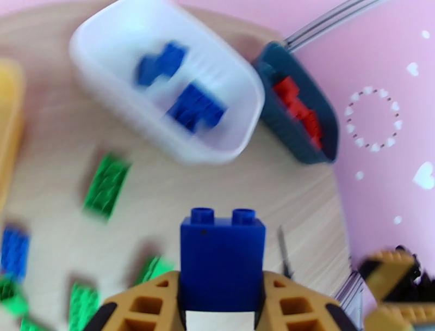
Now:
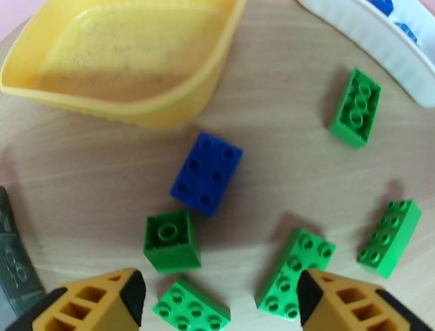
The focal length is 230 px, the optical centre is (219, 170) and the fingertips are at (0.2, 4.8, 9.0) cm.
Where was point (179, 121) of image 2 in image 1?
out of view
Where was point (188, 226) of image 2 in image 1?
[14, 286]
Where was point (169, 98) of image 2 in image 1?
out of view
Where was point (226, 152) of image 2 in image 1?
[20, 237]
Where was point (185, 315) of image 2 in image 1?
out of view
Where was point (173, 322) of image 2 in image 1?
out of view
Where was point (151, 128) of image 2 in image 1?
out of view
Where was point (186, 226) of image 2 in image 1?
[13, 286]
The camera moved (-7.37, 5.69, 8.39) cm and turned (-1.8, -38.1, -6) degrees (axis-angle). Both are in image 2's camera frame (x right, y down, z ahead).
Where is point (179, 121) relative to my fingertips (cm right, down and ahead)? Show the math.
Match in image 1: out of view, so can't triangulate
Depth ≈ 15.6 cm
Right of the camera = (x - centre x) * depth / focal length = (179 - 219) * 15.6 / 230 = -2.7 cm
Down from the camera = (y - centre y) * depth / focal length = (121 - 170) * 15.6 / 230 = -3.3 cm
Offset = (right, down, depth) - fingertips = (-2.7, -3.3, 15.6) - (0.2, 4.8, 9.0) = (-2.9, -8.1, 6.6) cm
Is that point where the fingertips would close? no
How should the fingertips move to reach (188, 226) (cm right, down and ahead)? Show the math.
Match in image 1: (14, 286)
Lens distortion: too large to triangulate
Depth ≈ 13.9 cm
Right of the camera = (x - centre x) * depth / focal length = (188 - 219) * 13.9 / 230 = -1.9 cm
Down from the camera = (y - centre y) * depth / focal length = (226 - 170) * 13.9 / 230 = 3.4 cm
Offset = (right, down, depth) - fingertips = (-1.9, 3.4, 13.9) - (0.2, 4.8, 9.0) = (-2.1, -1.4, 4.9) cm
Is that point where the fingertips would close? no
